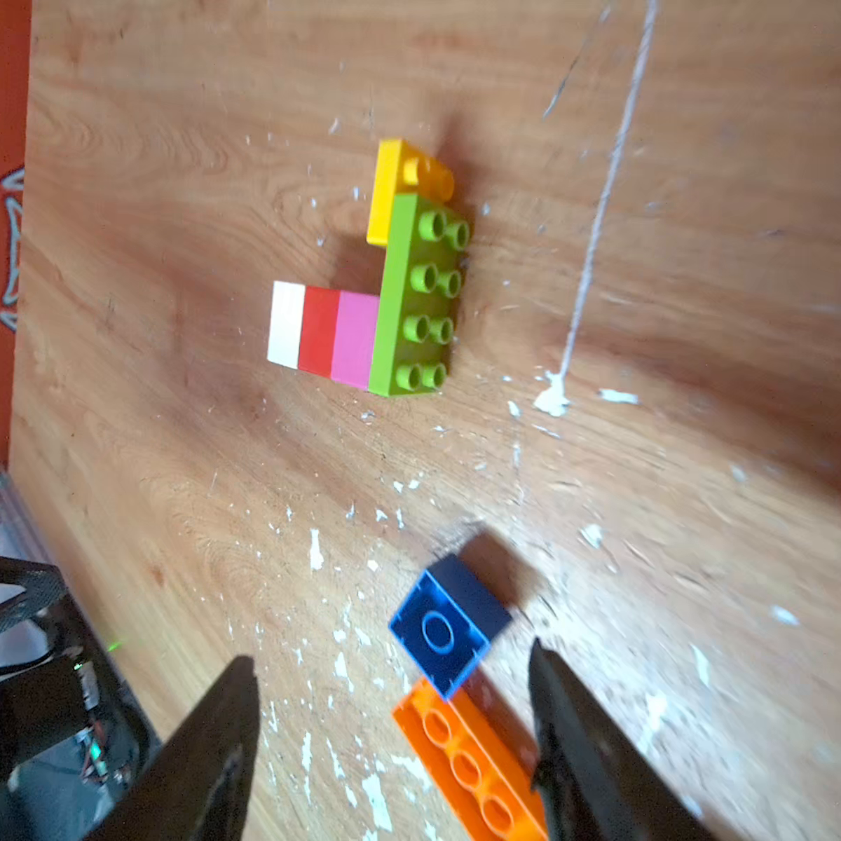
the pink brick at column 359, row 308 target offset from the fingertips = 14mm to the left, 42mm up and 108mm forward
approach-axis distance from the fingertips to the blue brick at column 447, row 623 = 56mm
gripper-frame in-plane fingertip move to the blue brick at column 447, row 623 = 18mm to the right and 51mm down
